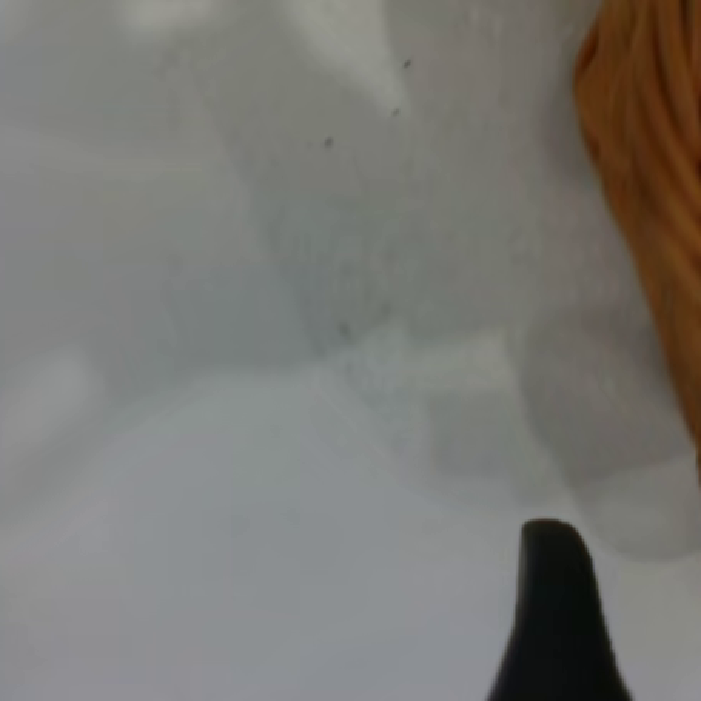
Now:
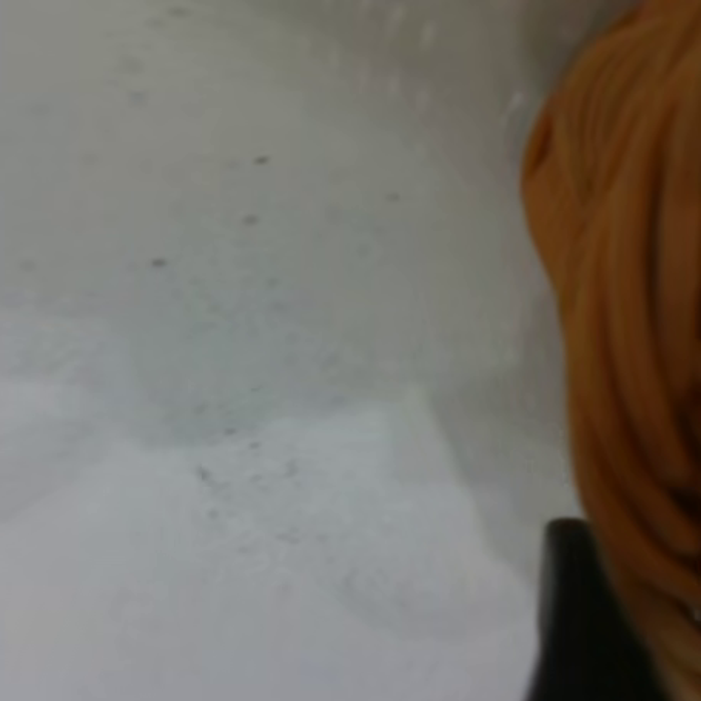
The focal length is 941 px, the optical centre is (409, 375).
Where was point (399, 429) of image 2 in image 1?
[500, 312]
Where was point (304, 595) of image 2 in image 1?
[415, 456]
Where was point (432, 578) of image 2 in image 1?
[518, 452]
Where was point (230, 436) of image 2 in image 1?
[369, 306]
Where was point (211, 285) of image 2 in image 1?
[366, 175]
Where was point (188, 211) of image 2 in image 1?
[355, 112]
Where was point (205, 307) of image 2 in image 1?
[360, 192]
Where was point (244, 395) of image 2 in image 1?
[382, 270]
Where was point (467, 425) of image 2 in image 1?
[553, 314]
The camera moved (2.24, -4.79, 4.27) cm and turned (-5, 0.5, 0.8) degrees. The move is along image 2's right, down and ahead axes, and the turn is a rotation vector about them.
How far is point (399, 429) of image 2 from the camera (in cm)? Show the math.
In image 1: (500, 312)
Lens distortion: small
Corrected for the turn = (500, 312) rotated by (5, -0.5, -0.8) degrees = (491, 228)
Disparity in y = 228 − 429 = -201 px
Pixels from centre = 228 − 375 = -147 px
Depth = (focal length × move down − pixels from centre × move ahead) / disparity = (941 × (-4.79) − (-147) × 4.27) / (-201) = (-4507.39 − (-627.69)) / (-201) = -3879.7 / (-201) = 19.3 cm
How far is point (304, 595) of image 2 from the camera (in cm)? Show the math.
In image 1: (415, 456)
Lens distortion: small
Corrected for the turn = (415, 456) rotated by (5, -0.5, -0.8) degrees = (407, 374)
Disparity in y = 374 − 595 = -221 px
Pixels from centre = 374 − 375 = -1 px
Depth = (focal length × move down − pixels from centre × move ahead) / disparity = (941 × (-4.79) − (-1) × 4.27) / (-221) = (-4507.39 − (-4.27)) / (-221) = -4503.12 / (-221) = 20.4 cm
